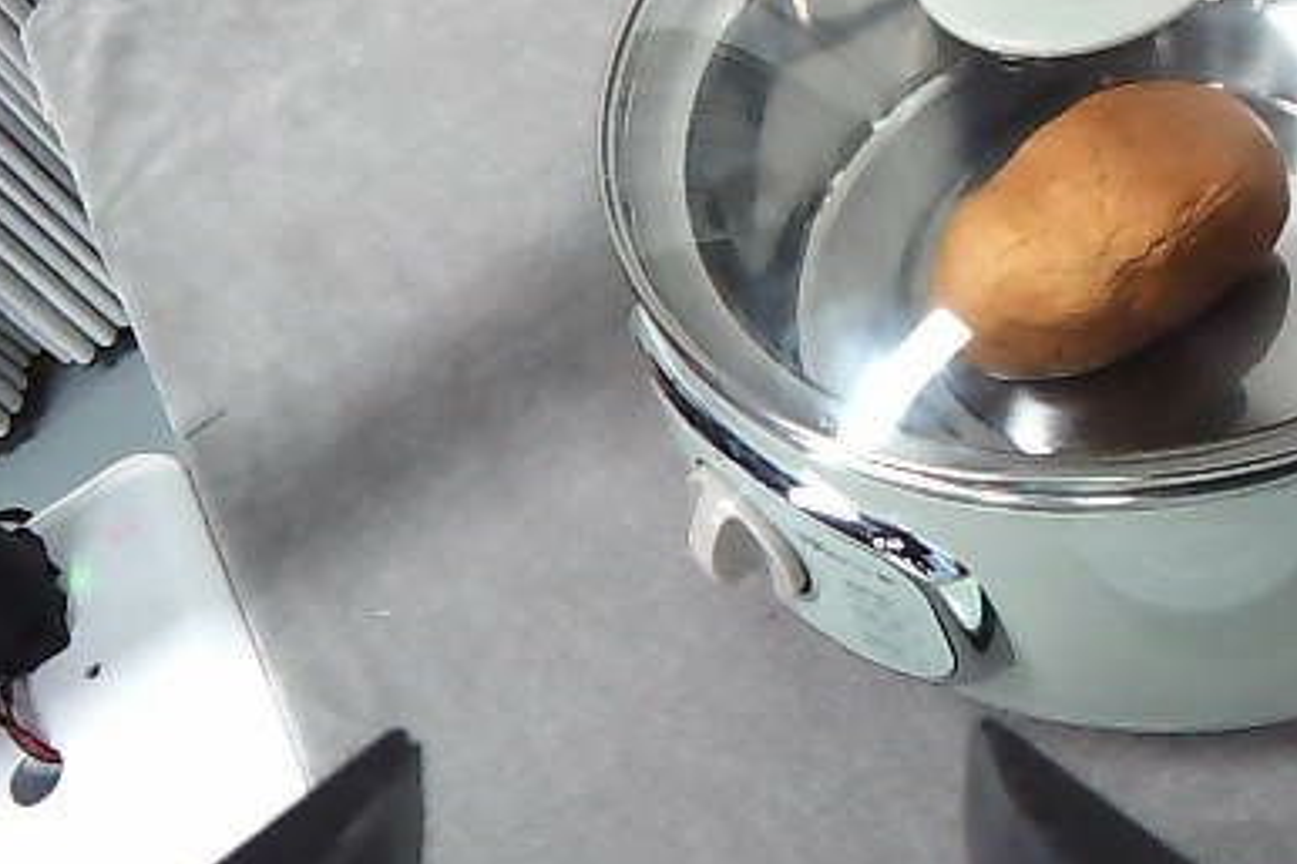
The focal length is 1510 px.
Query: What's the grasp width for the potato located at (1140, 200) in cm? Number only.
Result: 5.8
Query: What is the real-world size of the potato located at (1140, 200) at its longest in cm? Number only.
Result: 8.4
